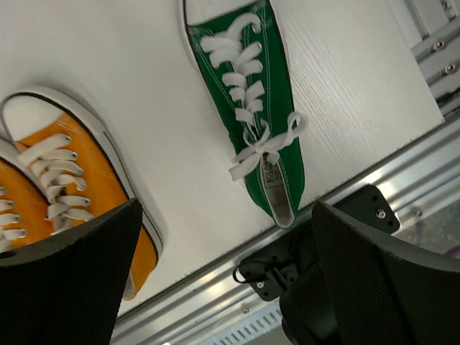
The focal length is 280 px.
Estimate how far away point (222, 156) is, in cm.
32.5
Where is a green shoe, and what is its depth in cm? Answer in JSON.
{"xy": [237, 50], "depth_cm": 23.8}
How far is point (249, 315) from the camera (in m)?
0.392
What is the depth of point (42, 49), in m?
0.295
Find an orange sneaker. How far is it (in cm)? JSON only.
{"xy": [66, 146], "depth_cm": 28.2}
